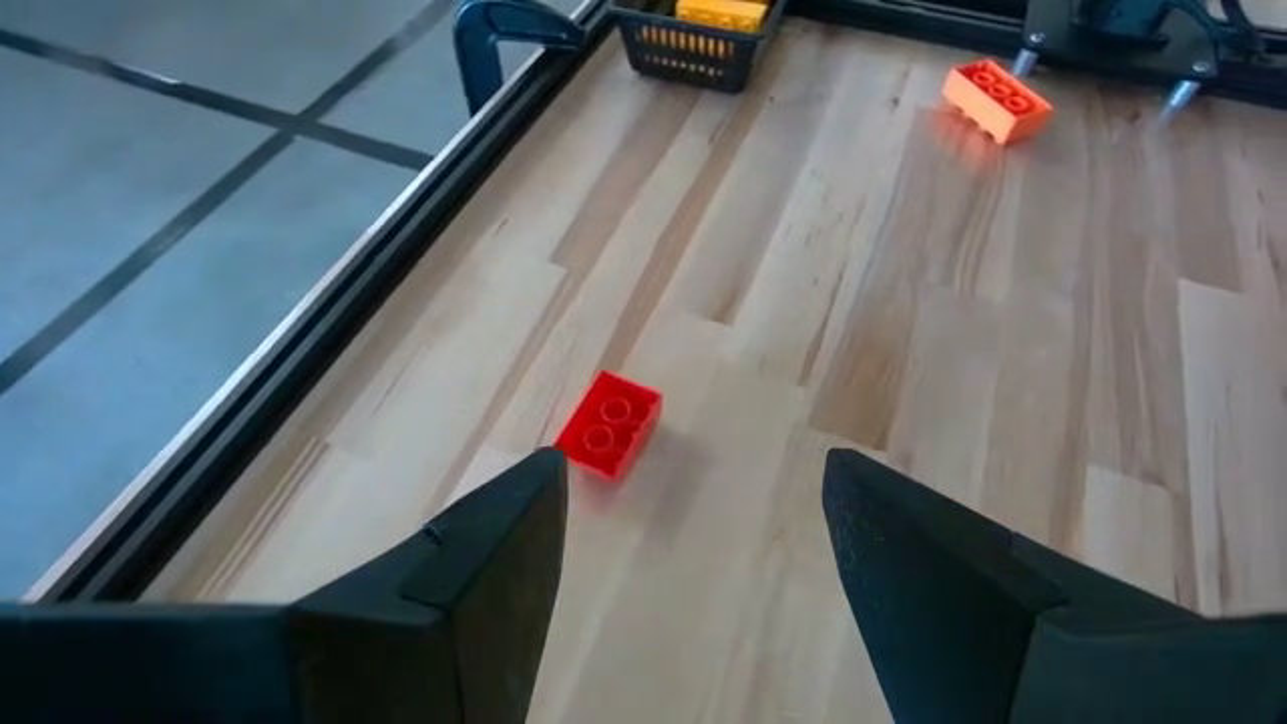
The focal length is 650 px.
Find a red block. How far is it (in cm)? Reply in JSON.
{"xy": [608, 425], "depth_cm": 29.3}
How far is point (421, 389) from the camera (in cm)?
32.8
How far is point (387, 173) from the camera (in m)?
1.809
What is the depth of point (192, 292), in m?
1.552
